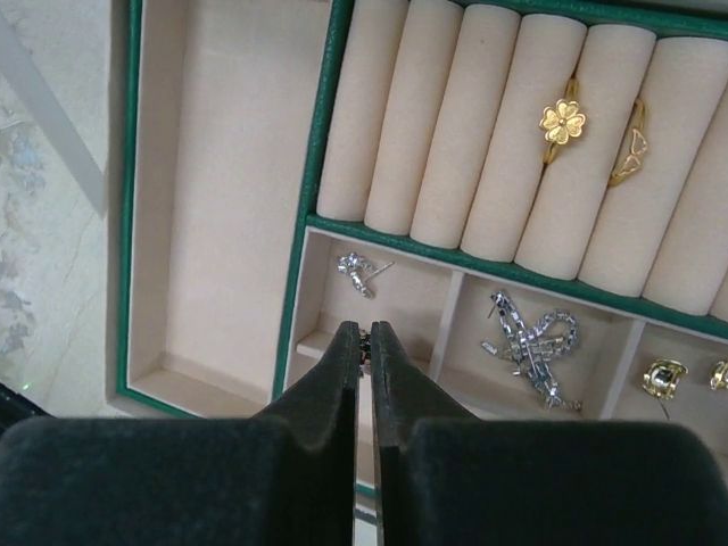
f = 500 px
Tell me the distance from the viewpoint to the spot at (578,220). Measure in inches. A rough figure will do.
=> It's roughly 5 in from the lens.
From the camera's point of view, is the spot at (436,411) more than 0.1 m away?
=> No
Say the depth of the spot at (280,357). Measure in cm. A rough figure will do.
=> Around 16 cm.
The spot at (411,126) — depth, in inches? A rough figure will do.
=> Maybe 5 in.
